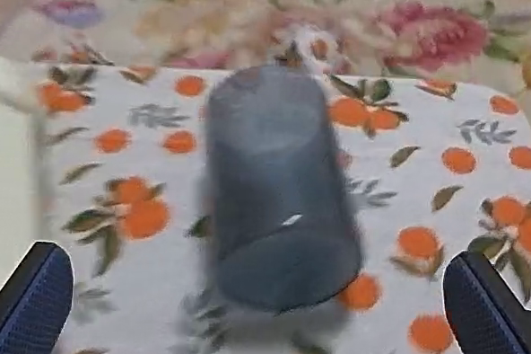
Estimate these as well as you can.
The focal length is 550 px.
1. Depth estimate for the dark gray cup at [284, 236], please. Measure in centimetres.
I'd say 20.0 centimetres.
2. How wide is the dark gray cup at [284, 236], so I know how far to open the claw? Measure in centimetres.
Somewhere near 5.5 centimetres.
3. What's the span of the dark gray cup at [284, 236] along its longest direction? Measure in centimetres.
Probably 11.2 centimetres.
